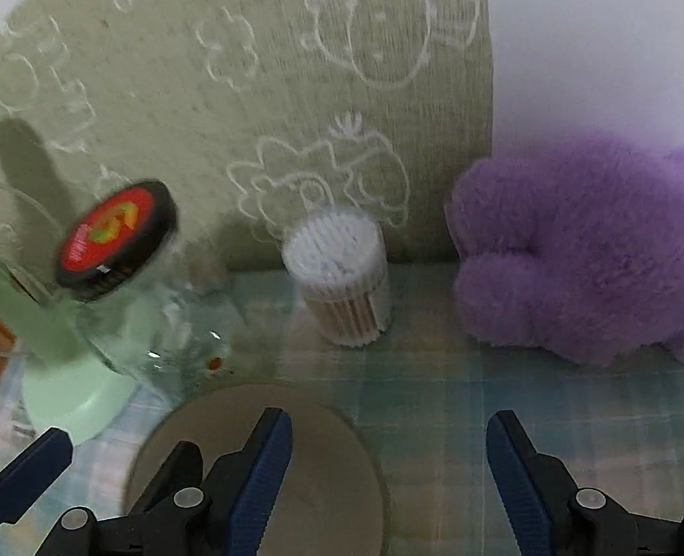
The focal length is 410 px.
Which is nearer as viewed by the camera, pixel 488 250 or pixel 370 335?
pixel 488 250

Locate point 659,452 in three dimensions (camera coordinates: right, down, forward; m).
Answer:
(0.180, 0.098, 0.164)

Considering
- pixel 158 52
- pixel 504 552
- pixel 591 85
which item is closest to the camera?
pixel 504 552

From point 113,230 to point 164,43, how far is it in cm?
12.4

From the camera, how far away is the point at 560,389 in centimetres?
20.9

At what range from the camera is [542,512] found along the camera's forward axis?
6.5 centimetres

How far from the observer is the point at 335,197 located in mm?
278

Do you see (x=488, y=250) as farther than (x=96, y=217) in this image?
Yes

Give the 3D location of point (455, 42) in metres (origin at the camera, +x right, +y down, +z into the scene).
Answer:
(0.056, -0.127, 0.185)

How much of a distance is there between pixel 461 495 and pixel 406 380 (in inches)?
3.06

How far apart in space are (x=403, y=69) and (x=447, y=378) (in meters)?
0.181

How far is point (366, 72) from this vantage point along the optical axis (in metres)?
0.208

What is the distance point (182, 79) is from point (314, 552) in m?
0.263

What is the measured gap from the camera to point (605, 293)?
0.181 m

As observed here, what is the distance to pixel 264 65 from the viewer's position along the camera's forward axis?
0.690 ft

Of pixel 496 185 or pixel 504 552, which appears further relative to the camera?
pixel 496 185

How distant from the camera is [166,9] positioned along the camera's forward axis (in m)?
0.183

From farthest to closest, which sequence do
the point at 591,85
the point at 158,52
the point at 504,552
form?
the point at 158,52, the point at 591,85, the point at 504,552

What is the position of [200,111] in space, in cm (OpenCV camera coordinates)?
(-9.3, -10.8, 23.7)

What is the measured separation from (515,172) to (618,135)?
7.7cm

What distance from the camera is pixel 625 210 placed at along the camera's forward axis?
0.166 metres

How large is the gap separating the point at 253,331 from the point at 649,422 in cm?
27.2

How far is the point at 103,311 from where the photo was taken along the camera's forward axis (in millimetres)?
174
